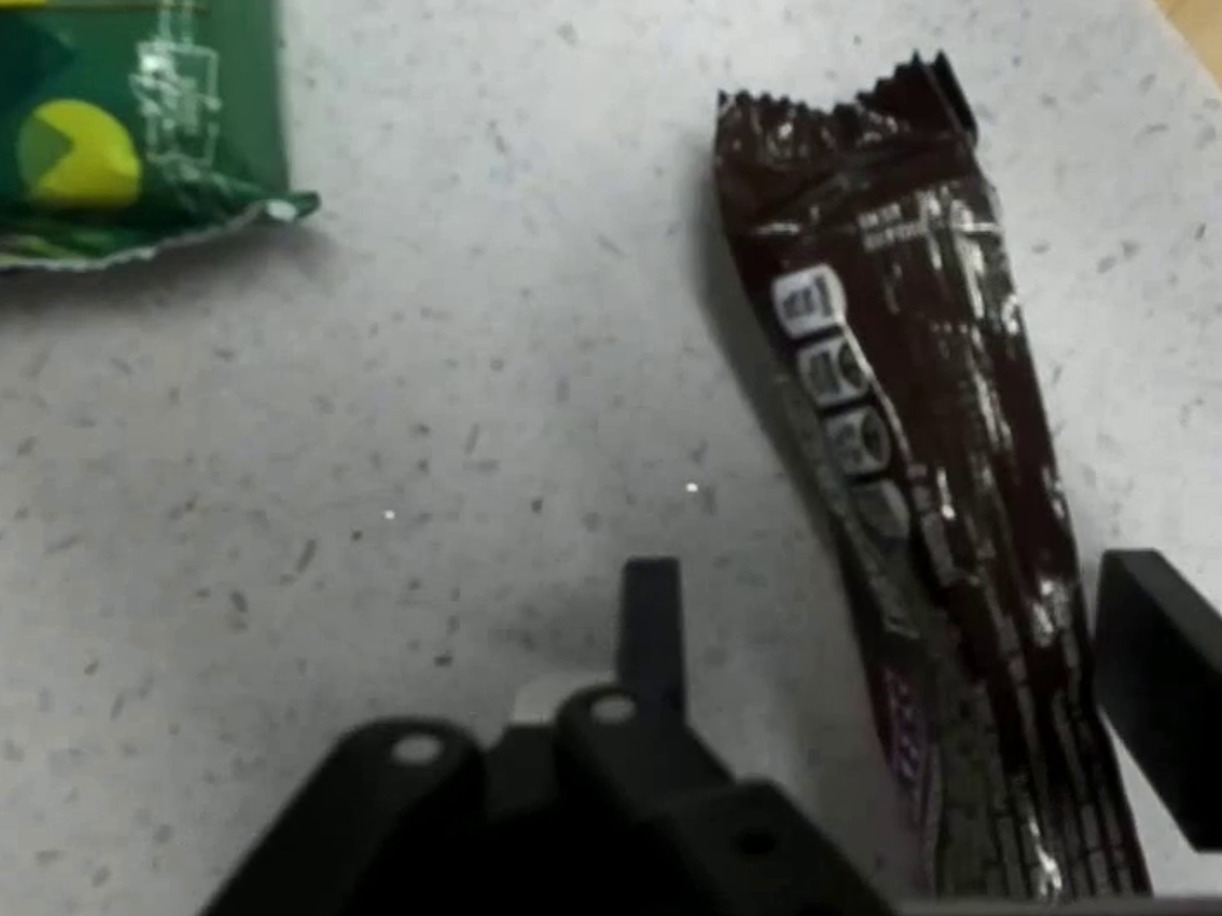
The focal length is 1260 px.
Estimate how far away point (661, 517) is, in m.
0.172
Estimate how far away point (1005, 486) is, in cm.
14.7
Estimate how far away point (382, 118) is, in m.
0.167
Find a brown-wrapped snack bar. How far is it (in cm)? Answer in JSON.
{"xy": [849, 182], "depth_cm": 14.6}
